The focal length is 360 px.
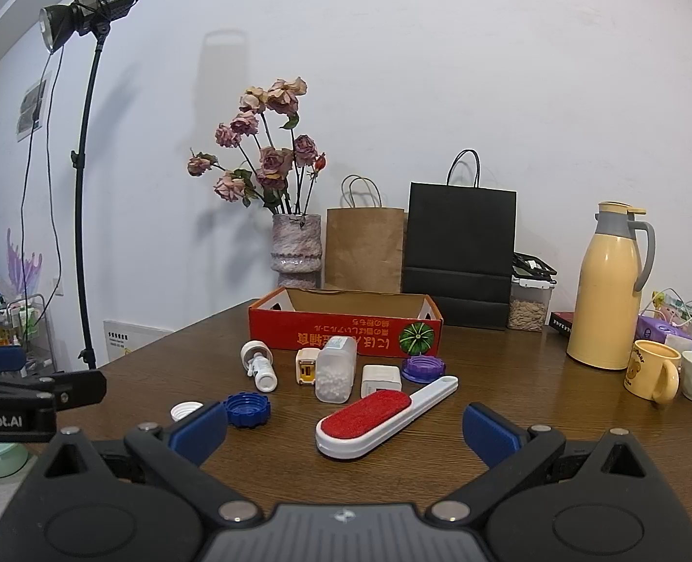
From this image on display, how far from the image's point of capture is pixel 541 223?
84.2 centimetres

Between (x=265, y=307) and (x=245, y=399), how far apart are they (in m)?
0.30

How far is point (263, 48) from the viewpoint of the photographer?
0.95 meters

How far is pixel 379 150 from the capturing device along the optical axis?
0.92 meters

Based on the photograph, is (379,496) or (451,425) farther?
(451,425)

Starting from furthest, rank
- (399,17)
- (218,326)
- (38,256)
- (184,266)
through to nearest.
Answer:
(38,256), (184,266), (399,17), (218,326)

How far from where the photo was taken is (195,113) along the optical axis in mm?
1039

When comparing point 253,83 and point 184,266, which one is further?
point 184,266

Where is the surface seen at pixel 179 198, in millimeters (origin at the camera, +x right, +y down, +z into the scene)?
(-549, -285, 1095)

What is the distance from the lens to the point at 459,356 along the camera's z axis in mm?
611

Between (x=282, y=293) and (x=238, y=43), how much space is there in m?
0.86

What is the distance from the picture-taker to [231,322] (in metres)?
0.77

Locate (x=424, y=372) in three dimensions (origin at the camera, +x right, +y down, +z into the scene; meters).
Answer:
(0.111, 0.128, 0.492)

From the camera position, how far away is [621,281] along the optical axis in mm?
511

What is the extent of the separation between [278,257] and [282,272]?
1.69 inches

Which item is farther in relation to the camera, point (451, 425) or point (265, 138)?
point (265, 138)

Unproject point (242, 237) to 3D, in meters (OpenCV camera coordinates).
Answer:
(-0.312, -0.134, 1.058)

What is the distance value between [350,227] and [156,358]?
1.850 feet

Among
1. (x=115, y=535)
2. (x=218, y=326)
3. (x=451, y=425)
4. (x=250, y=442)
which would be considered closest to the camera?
(x=115, y=535)

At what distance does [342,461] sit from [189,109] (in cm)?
117.8

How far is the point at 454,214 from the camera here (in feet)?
2.62

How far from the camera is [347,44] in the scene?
893 mm

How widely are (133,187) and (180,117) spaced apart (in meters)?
0.32
